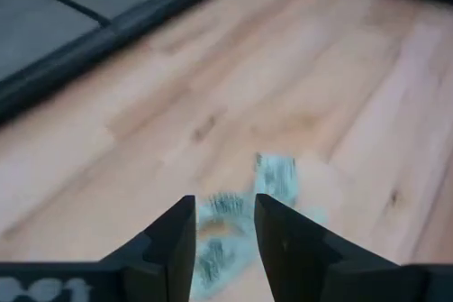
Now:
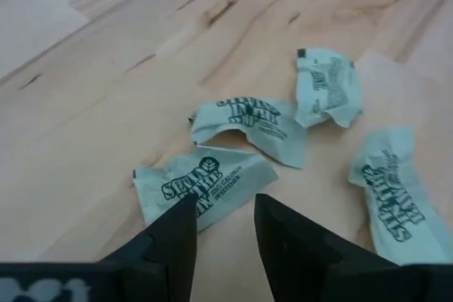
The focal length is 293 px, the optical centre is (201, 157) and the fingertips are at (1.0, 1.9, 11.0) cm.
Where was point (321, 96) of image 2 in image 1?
[270, 188]
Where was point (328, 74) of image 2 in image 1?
[275, 172]
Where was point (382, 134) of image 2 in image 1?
[311, 212]
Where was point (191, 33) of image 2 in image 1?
[185, 147]
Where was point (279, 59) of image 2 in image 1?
[244, 162]
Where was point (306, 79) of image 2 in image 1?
[261, 177]
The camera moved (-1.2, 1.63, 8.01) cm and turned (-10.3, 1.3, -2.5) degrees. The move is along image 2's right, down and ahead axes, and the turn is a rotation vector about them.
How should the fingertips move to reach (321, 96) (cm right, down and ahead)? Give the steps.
Same point in image 1: (270, 188)
Lens distortion: small
Without the rotation = (270, 188) rotated by (10.3, -1.3, 2.5) degrees = (263, 138)
Shift in x = 263 - 321 = -58 px
Pixels from centre = 263 - 201 = 62 px
Depth = (focal length * move right - pixels from centre * move ahead) / shift = (293 * (-1.2) - 62 * 8.01) / (-58) = (-351.6 - 496.62) / (-58) = -848.22 / (-58) = 14.6 cm
Right of the camera = (x - centre x) * depth / focal length = (321 - 201) * 14.6 / 293 = 6.0 cm
Down from the camera = (y - centre y) * depth / focal length = (96 - 157) * 14.6 / 293 = -3.0 cm
Offset = (right, down, depth) - fingertips = (6.0, -3.0, 14.6) - (1.0, 1.9, 11.0) = (5.0, -4.9, 3.6) cm
Between the fingers? no
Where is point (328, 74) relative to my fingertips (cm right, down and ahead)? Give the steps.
Same point in image 1: (275, 172)
Lens distortion: small
Without the rotation = (275, 172) rotated by (10.3, -1.3, 2.5) degrees = (269, 122)
Shift in x = 269 - 328 = -59 px
Pixels from centre = 269 - 201 = 68 px
Depth = (focal length * move right - pixels from centre * move ahead) / shift = (293 * (-1.2) - 68 * 8.01) / (-59) = (-351.6 - 544.68) / (-59) = -896.28 / (-59) = 15.2 cm
Right of the camera = (x - centre x) * depth / focal length = (328 - 201) * 15.2 / 293 = 6.6 cm
Down from the camera = (y - centre y) * depth / focal length = (74 - 157) * 15.2 / 293 = -4.3 cm
Offset = (right, down, depth) - fingertips = (6.6, -4.3, 15.2) - (1.0, 1.9, 11.0) = (5.6, -6.2, 4.2) cm
Between the fingers? no
